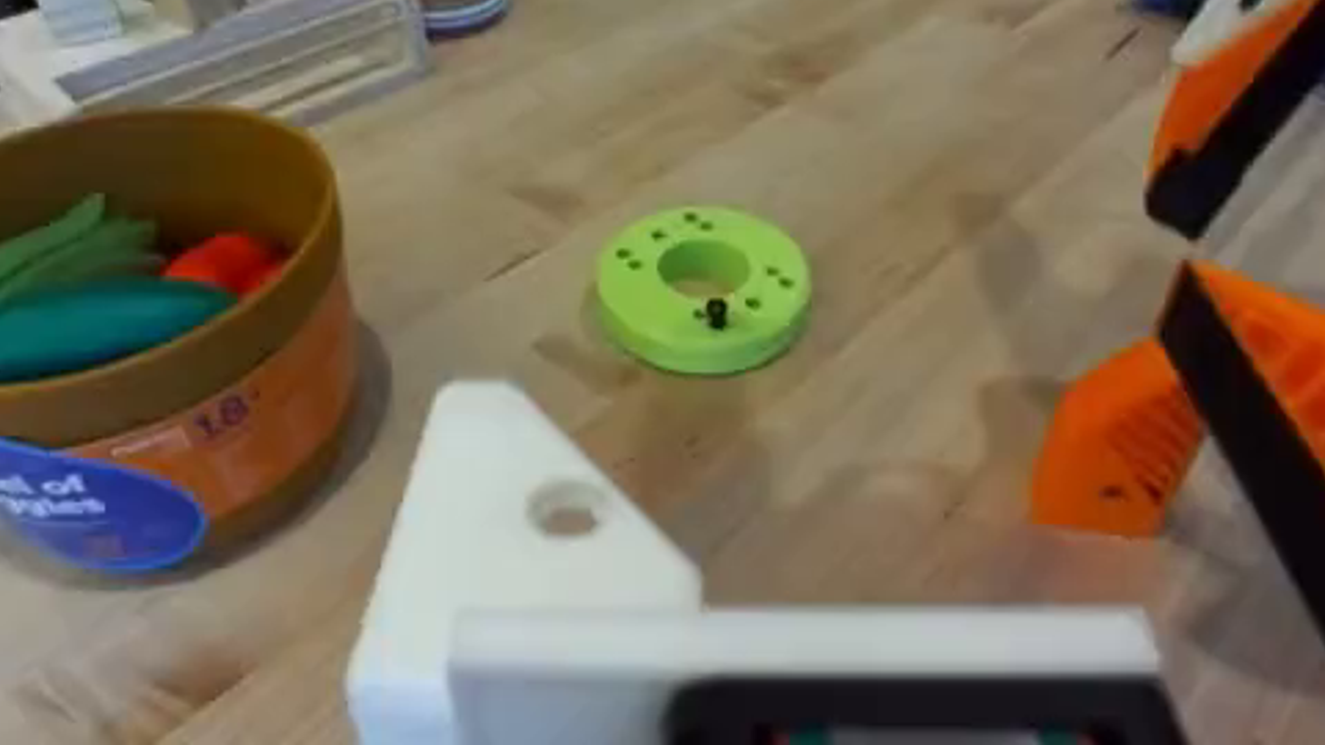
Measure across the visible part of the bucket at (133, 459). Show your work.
True span: about 15.2 cm
Edge pixels: (62, 125), (124, 568)
Span in pixels = sqrt((124 - 62)^2 + (568 - 125)^2) = 447 px
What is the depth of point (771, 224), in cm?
43.6
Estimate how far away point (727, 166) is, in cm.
50.4
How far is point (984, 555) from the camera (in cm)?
33.3
